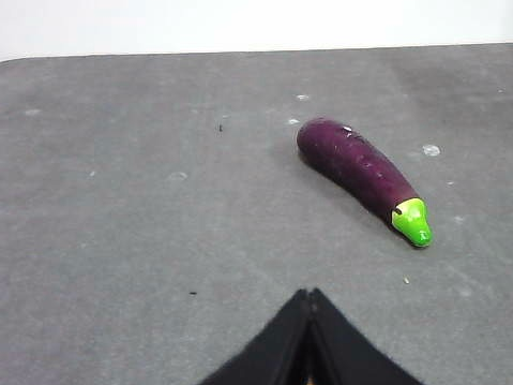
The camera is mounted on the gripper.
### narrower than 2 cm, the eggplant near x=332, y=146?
No.

